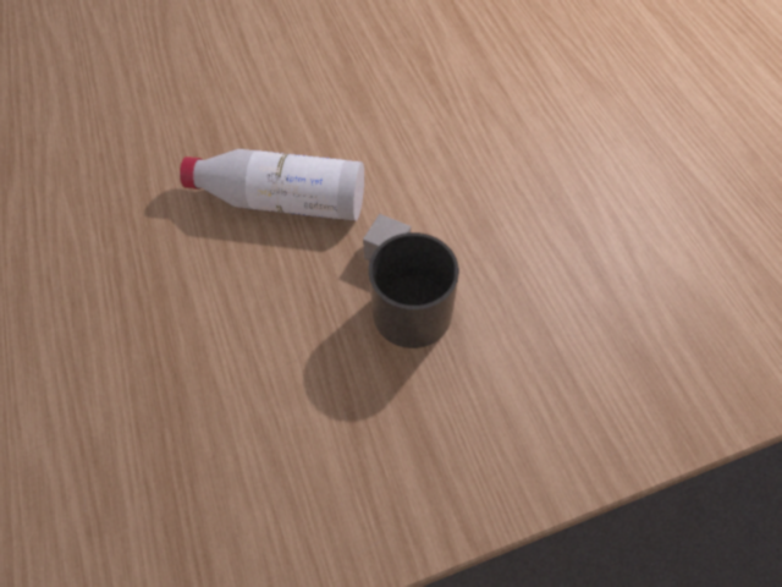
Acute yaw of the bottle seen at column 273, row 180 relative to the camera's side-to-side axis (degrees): 9
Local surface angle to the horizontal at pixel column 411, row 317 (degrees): 90
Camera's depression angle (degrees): 60
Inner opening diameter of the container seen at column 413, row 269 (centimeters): 6.5
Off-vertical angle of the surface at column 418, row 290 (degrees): 90
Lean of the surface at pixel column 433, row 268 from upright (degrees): 1
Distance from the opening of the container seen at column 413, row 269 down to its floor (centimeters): 6.2
